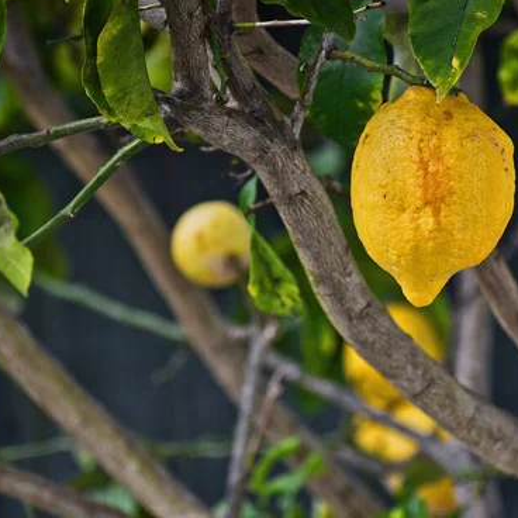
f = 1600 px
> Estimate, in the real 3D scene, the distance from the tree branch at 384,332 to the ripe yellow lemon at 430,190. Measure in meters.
~0.123 meters.
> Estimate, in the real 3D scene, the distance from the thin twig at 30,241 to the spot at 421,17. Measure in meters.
~0.218 meters.
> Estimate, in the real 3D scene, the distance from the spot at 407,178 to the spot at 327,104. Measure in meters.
~0.129 meters.
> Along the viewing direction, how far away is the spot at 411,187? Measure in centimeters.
~74.5 centimeters.
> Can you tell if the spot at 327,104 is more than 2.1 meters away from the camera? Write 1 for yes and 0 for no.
0
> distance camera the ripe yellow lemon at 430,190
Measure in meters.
~0.745 meters.
